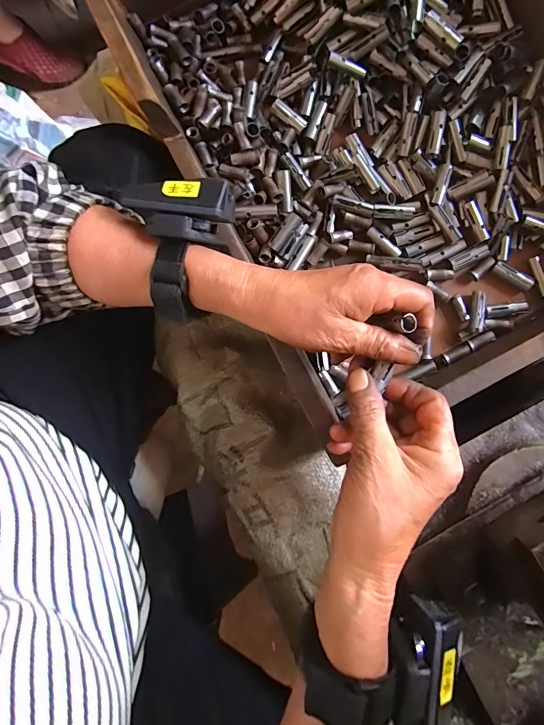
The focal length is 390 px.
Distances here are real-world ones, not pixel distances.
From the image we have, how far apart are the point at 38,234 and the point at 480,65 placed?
1.190ft

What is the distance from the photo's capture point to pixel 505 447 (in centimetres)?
30.2

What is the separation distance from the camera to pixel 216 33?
0.329 m

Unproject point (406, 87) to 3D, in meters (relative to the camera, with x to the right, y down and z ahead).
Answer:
(0.124, -0.252, 0.297)

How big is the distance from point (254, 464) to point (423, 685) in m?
0.186

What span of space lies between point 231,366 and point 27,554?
0.592 feet

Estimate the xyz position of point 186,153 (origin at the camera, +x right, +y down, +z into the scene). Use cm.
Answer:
(-7.3, -18.6, 32.6)

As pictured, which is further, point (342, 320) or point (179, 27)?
point (179, 27)

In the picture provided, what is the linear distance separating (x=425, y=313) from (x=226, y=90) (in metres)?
0.282

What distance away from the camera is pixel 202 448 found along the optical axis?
0.415m

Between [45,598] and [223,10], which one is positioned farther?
[223,10]

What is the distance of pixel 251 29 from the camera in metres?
0.327

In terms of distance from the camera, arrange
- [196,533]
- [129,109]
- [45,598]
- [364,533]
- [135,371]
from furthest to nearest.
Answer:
[196,533]
[135,371]
[129,109]
[45,598]
[364,533]

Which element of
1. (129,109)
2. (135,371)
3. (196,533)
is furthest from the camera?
(196,533)

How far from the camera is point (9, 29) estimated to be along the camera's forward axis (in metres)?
0.768

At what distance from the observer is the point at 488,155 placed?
28.8 cm

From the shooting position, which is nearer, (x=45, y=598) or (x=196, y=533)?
(x=45, y=598)

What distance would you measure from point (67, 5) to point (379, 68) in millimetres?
755

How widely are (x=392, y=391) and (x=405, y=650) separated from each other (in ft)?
0.475

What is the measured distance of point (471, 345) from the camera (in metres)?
0.327

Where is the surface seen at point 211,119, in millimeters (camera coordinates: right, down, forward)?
(-51, -215, 316)

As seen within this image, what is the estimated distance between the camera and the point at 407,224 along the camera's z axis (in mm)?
323

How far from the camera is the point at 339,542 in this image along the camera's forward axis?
245mm
